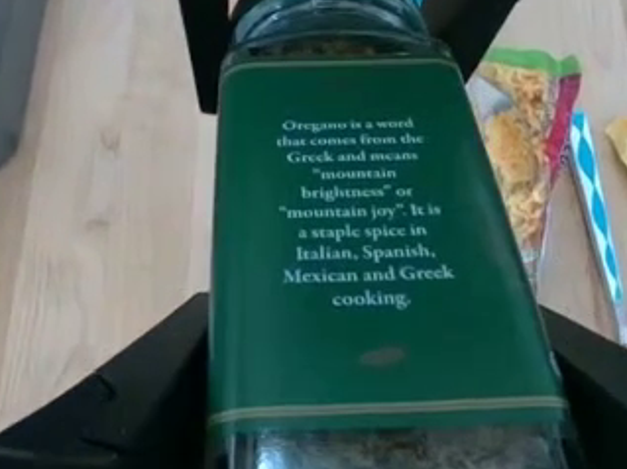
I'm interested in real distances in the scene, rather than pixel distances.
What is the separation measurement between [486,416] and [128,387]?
4.0cm

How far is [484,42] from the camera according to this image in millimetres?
132

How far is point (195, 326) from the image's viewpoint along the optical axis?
0.297 ft

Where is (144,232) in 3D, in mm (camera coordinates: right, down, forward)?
(-96, -1, 360)

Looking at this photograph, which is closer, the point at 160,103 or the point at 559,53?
the point at 160,103

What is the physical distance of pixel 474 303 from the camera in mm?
80

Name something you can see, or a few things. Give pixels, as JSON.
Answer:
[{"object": "rectangular green-labelled glass oregano jar", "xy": [378, 283]}]

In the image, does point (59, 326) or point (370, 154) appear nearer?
point (370, 154)

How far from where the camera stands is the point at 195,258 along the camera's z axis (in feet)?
1.18

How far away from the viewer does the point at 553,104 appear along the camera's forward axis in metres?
0.33

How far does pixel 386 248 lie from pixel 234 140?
0.096 ft

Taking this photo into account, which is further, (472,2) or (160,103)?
(160,103)

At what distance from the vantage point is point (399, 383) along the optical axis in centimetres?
7.4

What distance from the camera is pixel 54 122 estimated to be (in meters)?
0.37

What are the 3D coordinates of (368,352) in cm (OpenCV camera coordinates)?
(0.6, 1.4, 7.6)

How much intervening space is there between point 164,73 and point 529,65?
0.702 ft

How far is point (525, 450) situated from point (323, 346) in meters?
0.03

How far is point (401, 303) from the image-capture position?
0.08 m
